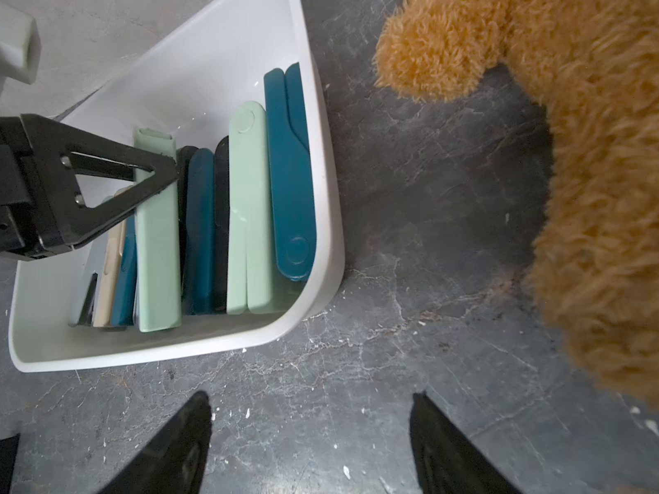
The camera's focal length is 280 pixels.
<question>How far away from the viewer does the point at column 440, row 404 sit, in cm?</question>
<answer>17.0</answer>
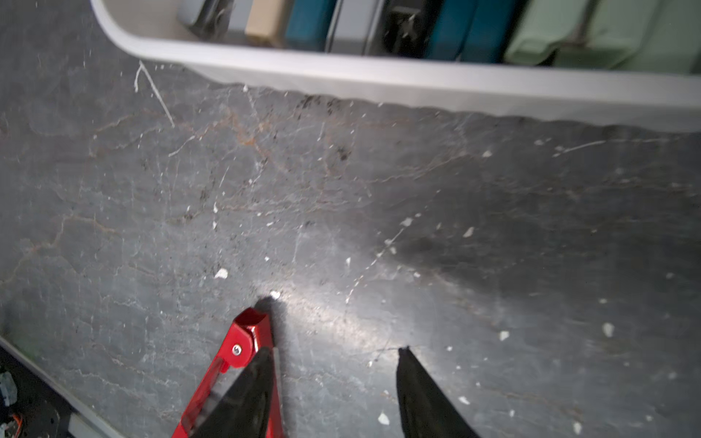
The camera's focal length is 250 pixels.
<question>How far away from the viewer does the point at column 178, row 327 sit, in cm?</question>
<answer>22.0</answer>
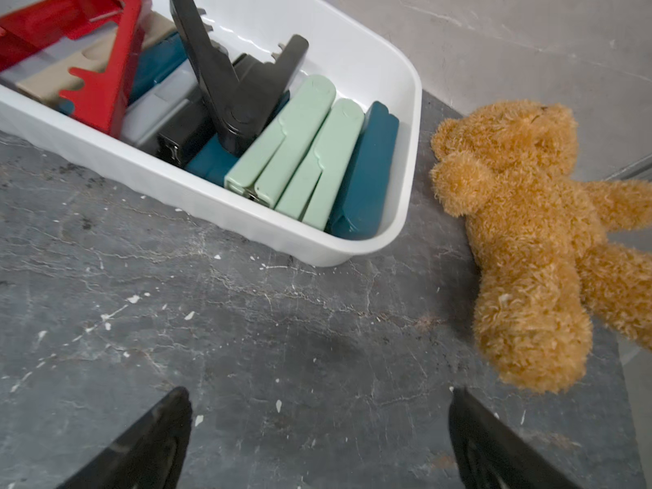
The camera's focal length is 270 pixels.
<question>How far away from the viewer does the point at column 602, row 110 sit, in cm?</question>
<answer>38.7</answer>
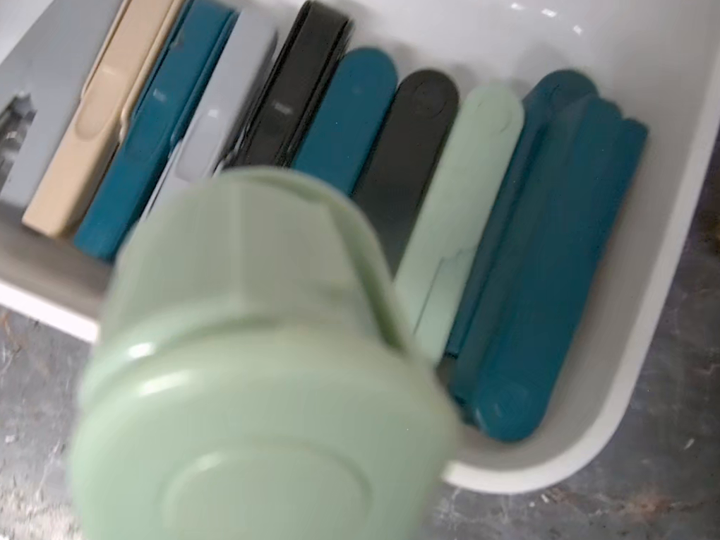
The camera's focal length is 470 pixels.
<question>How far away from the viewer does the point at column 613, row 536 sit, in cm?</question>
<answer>27.8</answer>
